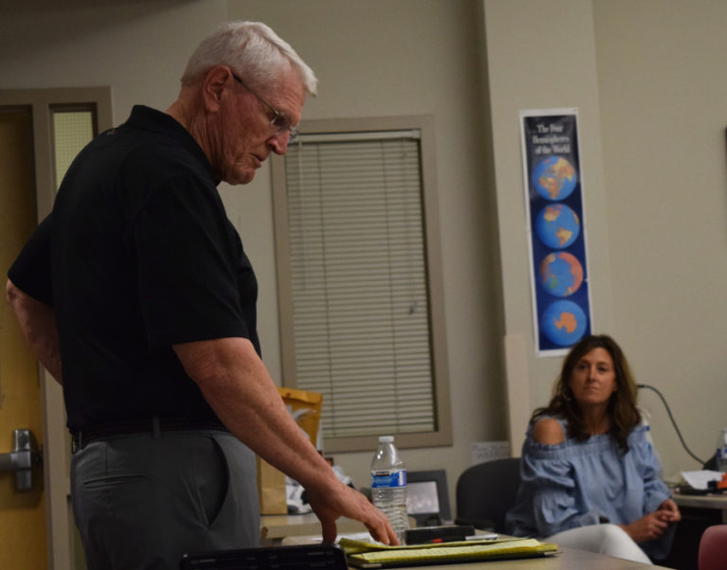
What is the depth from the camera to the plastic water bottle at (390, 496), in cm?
440.6
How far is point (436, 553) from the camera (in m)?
3.51
